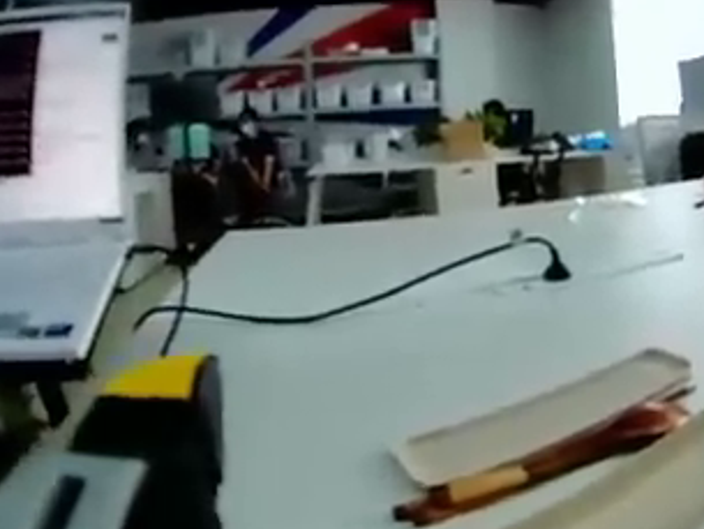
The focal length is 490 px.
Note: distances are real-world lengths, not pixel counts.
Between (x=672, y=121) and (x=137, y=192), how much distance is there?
3.29m

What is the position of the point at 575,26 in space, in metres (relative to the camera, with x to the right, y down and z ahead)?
(2.096, -2.243, 3.851)

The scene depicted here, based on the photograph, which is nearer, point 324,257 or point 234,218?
point 324,257

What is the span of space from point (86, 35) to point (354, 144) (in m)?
2.82

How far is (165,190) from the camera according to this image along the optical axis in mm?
3613

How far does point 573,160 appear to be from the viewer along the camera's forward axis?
2801 millimetres

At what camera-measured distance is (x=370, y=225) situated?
1100 mm

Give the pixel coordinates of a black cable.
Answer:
[395, 287]

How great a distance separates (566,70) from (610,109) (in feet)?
2.71

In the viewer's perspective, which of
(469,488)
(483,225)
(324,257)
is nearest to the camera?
(469,488)

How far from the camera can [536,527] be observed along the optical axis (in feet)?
0.70

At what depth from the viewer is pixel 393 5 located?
4.49 meters

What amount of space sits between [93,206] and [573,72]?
4.68 m

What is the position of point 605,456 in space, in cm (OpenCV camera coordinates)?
(14.5, 12.9, 25.7)

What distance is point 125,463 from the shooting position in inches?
3.05

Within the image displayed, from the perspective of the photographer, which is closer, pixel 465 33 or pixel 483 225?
pixel 483 225

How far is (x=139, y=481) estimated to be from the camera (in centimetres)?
7.4

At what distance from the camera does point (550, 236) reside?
2.645 feet
